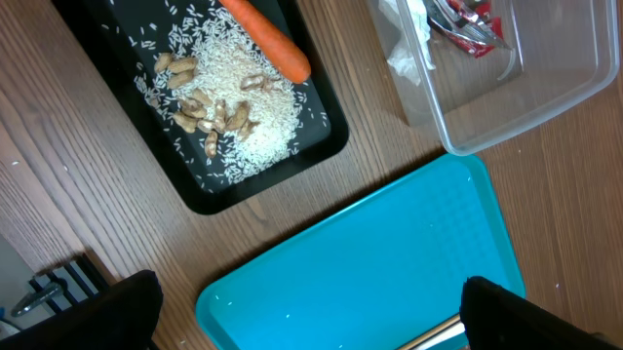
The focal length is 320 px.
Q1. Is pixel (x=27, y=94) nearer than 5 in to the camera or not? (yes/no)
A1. no

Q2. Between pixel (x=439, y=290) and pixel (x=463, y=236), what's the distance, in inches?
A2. 3.5 in

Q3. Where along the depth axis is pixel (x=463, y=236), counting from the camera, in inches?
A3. 17.2 in

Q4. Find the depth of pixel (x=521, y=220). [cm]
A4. 45.1 cm

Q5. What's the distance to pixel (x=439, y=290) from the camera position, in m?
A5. 0.457 m

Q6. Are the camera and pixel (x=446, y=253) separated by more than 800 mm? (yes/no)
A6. no

